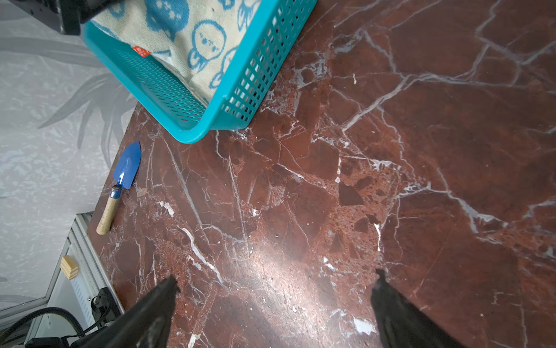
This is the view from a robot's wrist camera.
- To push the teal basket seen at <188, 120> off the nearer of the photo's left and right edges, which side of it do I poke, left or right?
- right
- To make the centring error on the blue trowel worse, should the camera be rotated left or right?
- right
